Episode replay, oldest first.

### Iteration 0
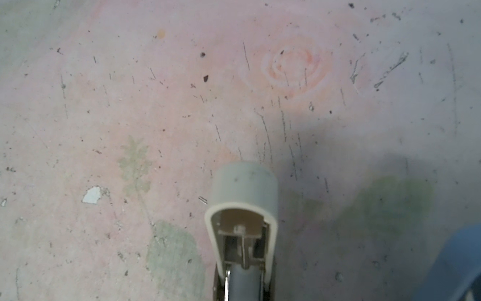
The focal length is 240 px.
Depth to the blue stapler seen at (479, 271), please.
7.4cm

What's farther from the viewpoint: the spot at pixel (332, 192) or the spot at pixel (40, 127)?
The spot at pixel (40, 127)


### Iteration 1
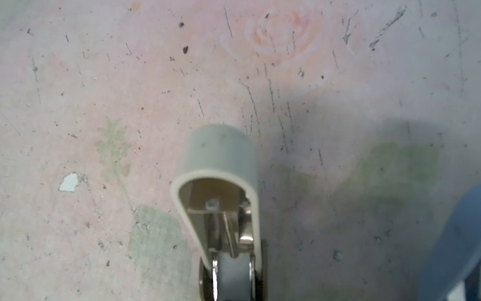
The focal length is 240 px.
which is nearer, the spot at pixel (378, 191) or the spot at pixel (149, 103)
The spot at pixel (378, 191)

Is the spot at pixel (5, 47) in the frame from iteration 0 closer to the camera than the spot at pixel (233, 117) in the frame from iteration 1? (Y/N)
N

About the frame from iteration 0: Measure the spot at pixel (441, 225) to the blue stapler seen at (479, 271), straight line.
6.0cm


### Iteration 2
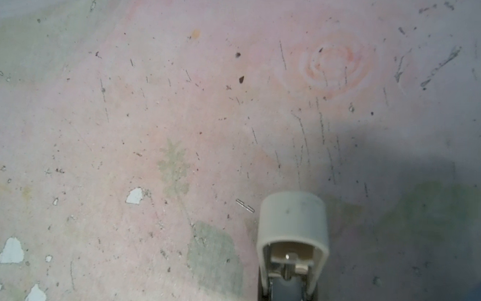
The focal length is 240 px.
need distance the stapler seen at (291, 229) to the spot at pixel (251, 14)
14.0cm

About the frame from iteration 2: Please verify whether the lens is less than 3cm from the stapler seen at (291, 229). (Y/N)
N


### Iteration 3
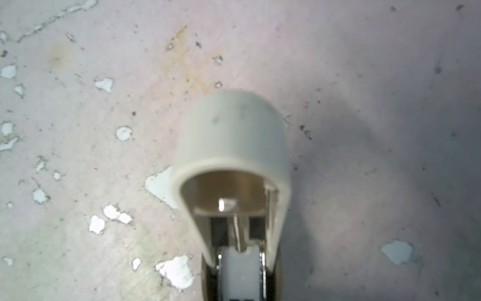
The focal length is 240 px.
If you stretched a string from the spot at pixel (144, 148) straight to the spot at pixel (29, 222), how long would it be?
6.3cm

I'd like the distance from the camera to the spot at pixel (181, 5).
11.8cm

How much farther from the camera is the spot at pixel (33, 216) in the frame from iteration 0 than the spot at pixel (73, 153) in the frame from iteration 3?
3.2cm

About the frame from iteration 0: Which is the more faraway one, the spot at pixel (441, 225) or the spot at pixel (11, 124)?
The spot at pixel (11, 124)

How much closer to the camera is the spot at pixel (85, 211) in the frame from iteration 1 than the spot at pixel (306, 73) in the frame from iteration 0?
2.4cm

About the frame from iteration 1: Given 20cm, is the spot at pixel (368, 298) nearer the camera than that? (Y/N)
Y

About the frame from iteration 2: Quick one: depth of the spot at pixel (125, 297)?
14.1cm

